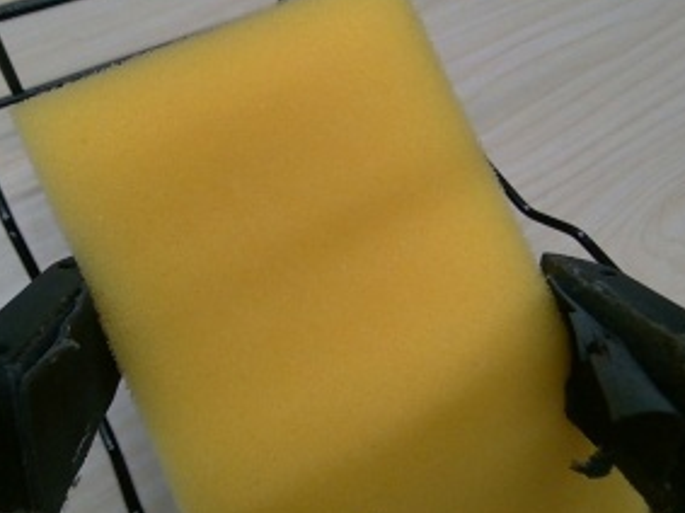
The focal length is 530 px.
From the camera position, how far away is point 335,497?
77 mm

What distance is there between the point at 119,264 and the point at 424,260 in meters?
0.046

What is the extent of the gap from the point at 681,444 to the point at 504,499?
2.6 centimetres

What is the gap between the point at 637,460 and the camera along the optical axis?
0.243ft

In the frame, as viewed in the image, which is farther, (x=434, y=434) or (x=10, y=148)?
(x=10, y=148)

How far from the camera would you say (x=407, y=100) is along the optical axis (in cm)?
8.4

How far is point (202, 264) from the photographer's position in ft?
0.247

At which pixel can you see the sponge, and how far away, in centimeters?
(301, 281), 7.8 centimeters

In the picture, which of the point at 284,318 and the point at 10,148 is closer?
the point at 284,318

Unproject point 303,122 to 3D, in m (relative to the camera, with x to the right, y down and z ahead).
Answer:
(-0.006, -0.020, 0.080)

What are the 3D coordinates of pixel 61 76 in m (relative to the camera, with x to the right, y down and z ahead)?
(-0.119, -0.077, 0.209)

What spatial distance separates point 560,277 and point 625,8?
0.916 ft

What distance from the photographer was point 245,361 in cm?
7.5

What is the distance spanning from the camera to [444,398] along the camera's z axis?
0.081 metres

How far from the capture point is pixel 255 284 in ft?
0.251

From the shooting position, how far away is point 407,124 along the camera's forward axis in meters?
0.084

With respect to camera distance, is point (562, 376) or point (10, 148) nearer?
point (562, 376)

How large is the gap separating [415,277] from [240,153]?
32mm
